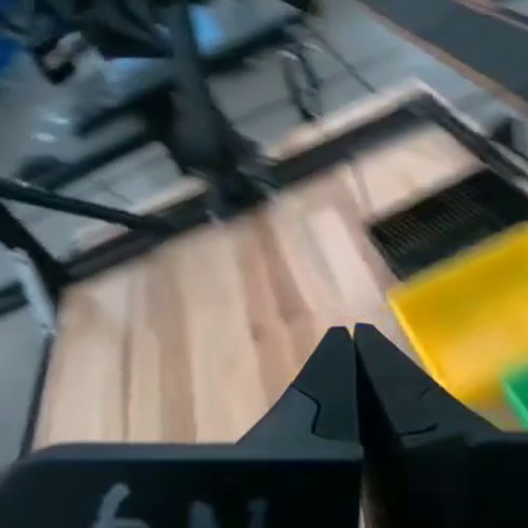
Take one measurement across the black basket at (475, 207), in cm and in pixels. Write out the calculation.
True span ≈ 15.9 cm
Opposite edges: (380, 251), (522, 191)
Span in the image = √((522 - 380)² + (251 - 191)²) = 154 px
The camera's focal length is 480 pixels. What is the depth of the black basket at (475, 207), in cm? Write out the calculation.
Depth = focal length × true span / span in the image = 480 × 15.9 / 154 = 49.6 cm
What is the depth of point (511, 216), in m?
0.501
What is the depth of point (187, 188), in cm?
95.9
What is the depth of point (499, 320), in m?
0.467
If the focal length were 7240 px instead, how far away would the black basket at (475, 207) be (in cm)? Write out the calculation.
Depth = focal length × true span / span in the image = 7240 × 15.9 / 154 = 747.5 cm
